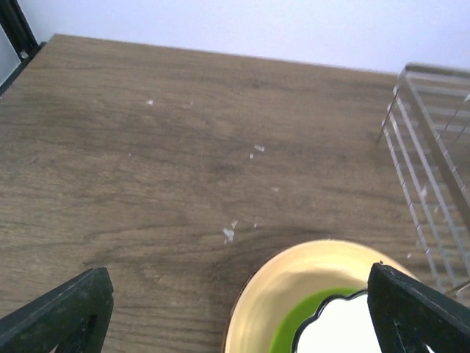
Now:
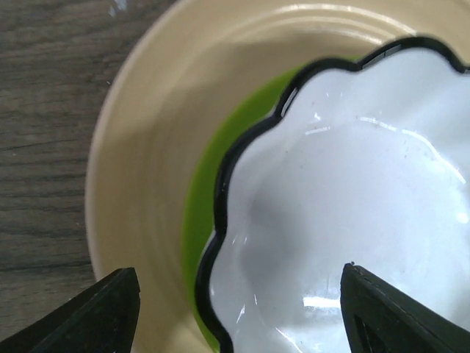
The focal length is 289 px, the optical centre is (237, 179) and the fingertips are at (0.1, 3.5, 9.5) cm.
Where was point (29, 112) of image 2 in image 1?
[176, 288]
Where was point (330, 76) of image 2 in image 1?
[337, 302]
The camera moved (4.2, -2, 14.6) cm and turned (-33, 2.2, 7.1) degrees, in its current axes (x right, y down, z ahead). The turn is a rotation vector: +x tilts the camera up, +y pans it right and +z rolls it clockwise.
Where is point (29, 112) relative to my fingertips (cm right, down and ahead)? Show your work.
In image 1: (176, 288)
Lens distortion: small
Corrected for the turn = (176, 288) rotated by (33, -2.2, -7.1) degrees = (170, 124)
Shift in x = 170 − 29 = 141 px
Pixels from centre = 170 − 237 = -67 px
Depth = (focal length × move right − pixels from centre × move ahead) ÷ shift = (289 × 4.2 − (-67) × 14.6) ÷ 141 = (1213.8 − (-978.2)) ÷ 141 = 2192 ÷ 141 = 15.5 cm
Right of the camera ≈ -11.4 cm
Down from the camera ≈ -3.6 cm
Offset = (right, down, depth) − fingertips = (-11.4, -3.6, 15.5) − (0.1, 3.5, 9.5) = (-11.5, -7.1, 6.0) cm
Between the fingers? no
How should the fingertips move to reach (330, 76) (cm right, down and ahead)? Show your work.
In image 1: (337, 302)
Lens distortion: too large to triangulate
Depth ≈ 8.7 cm
Right of the camera = (x − centre x) × depth ÷ focal length = (330 − 237) × 8.7 ÷ 289 = 2.8 cm
Down from the camera = (y − centre y) × depth ÷ focal length = (76 − 179) × 8.7 ÷ 289 = -3.1 cm
Offset = (right, down, depth) − fingertips = (2.8, -3.1, 8.7) − (0.1, 3.5, 9.5) = (2.7, -6.6, -0.8) cm
Between the fingers? no
